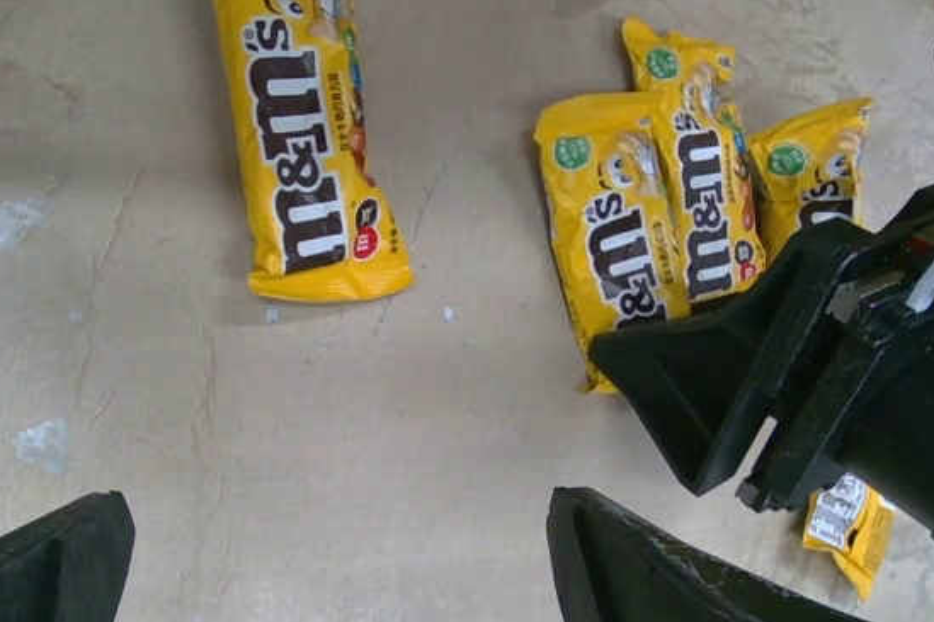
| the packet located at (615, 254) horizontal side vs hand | Right |
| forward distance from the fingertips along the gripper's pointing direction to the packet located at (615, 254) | 15.5 centimetres |
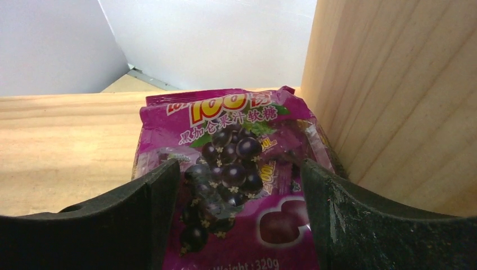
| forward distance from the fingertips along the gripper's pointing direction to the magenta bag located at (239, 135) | 1.6 centimetres |
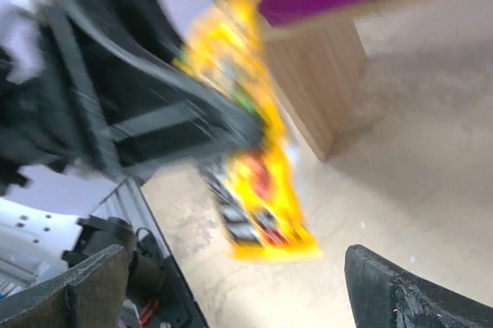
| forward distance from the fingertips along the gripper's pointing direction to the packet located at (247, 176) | 4.5 centimetres |
